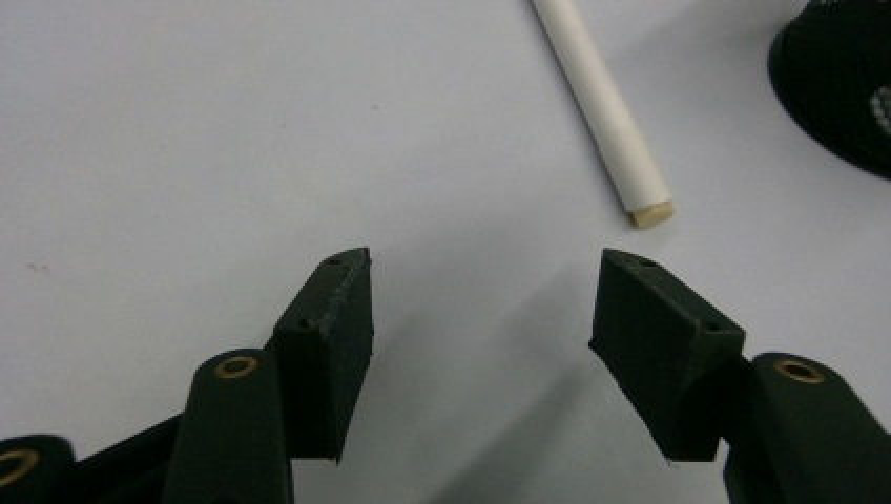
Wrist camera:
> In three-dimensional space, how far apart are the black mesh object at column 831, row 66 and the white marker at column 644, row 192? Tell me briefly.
My estimate is 91 millimetres.
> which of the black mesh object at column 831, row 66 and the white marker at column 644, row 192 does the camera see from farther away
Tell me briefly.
The black mesh object is the farther one.
